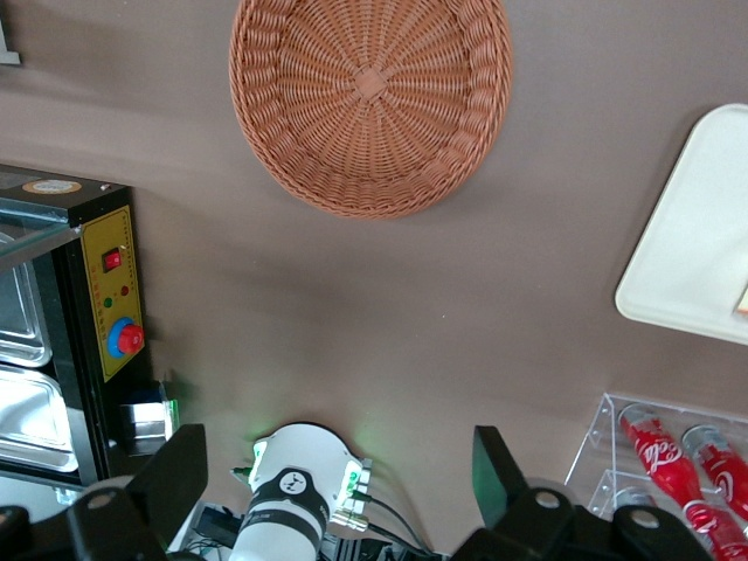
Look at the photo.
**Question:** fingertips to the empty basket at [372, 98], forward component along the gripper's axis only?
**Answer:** around 390 mm

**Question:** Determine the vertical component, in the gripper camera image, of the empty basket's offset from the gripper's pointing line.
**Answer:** 205 mm up

